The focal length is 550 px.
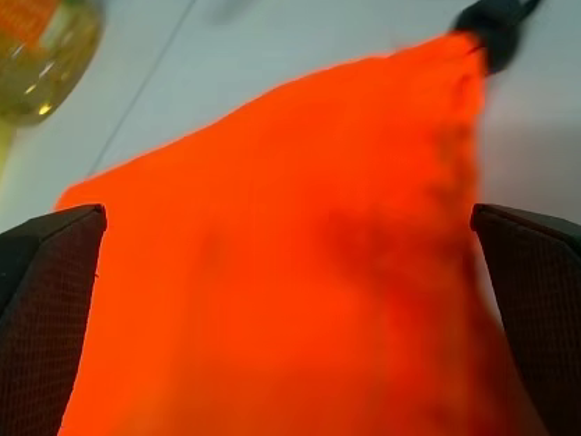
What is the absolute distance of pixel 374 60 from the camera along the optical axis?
141 mm

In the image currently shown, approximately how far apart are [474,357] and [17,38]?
0.30m

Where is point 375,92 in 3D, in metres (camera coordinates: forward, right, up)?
(0.134, 0.020, 0.031)

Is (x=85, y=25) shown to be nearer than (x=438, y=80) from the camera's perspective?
No

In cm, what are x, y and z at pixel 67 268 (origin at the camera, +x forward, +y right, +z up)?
(8.1, -3.4, -0.8)

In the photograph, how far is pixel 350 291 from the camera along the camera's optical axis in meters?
0.12

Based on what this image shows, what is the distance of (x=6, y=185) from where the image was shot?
330 millimetres

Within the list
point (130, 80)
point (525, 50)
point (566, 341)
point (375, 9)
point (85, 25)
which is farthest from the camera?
point (85, 25)

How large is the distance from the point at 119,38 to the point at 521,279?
0.957 feet

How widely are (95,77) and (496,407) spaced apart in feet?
0.94

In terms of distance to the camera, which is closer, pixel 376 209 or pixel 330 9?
pixel 376 209

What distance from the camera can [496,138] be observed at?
0.12 meters

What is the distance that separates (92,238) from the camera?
0.09 metres

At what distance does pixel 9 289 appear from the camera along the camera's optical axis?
63 mm

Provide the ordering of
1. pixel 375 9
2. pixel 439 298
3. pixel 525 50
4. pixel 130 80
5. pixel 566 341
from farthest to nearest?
pixel 130 80 > pixel 375 9 > pixel 525 50 > pixel 439 298 > pixel 566 341

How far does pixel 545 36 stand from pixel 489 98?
0.02 meters

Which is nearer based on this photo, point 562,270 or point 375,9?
point 562,270

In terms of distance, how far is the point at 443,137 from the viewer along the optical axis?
120 millimetres

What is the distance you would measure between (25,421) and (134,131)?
0.20 m

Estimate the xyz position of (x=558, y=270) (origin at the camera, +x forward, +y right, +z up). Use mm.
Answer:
(79, 37, -7)

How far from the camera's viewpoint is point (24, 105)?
0.33m

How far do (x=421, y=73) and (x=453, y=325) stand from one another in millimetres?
58

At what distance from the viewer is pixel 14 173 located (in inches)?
13.00
